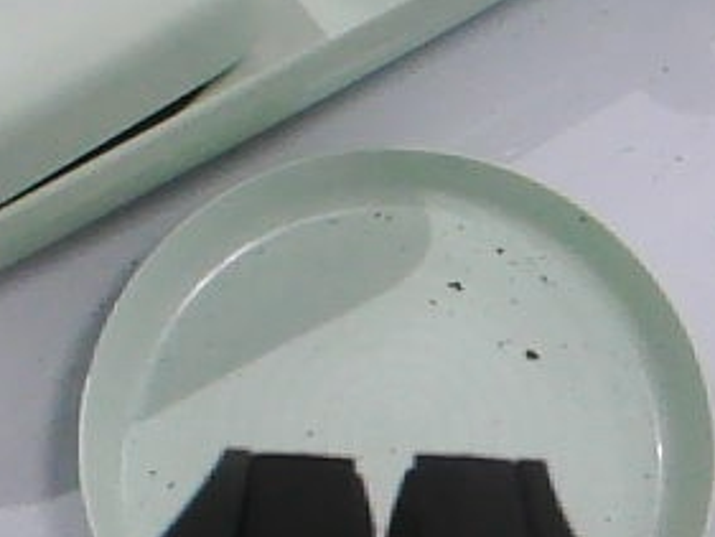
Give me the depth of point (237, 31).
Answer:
About 350mm
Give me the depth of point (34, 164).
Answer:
About 336mm
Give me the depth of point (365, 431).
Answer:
About 379mm
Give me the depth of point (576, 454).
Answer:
About 377mm
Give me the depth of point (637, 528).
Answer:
About 367mm
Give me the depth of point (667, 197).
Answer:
About 423mm
